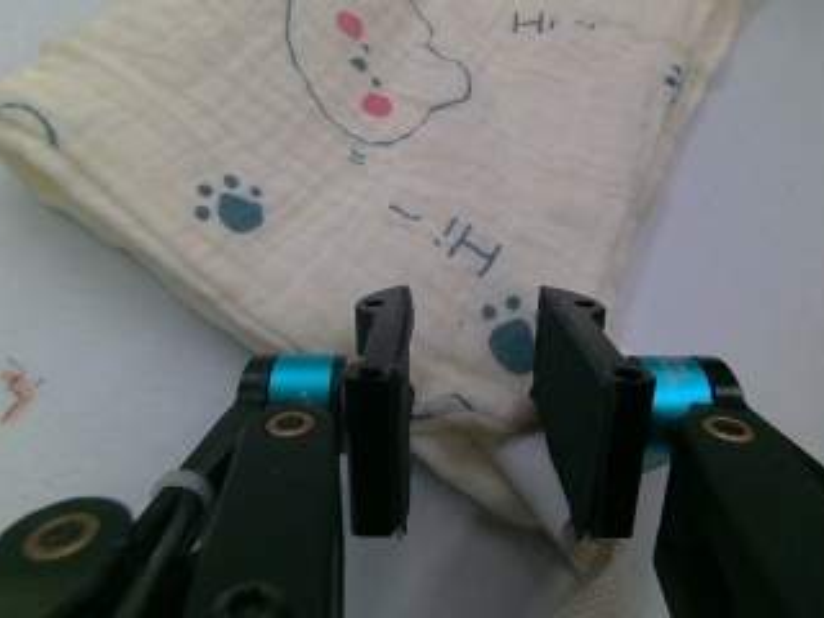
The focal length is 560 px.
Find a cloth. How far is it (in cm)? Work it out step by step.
Location: (323, 150)
Endpoints: (69, 37), (621, 259)
Apparent size = √((621 − 69)² + (259 − 37)²) = 595 px
True size ≈ 13.7 cm
Distance = focal length × true size / apparent size = 560 × 13.7 / 595 = 12.9 cm
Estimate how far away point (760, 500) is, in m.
0.06
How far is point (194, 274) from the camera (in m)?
0.11
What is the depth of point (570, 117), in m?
0.15
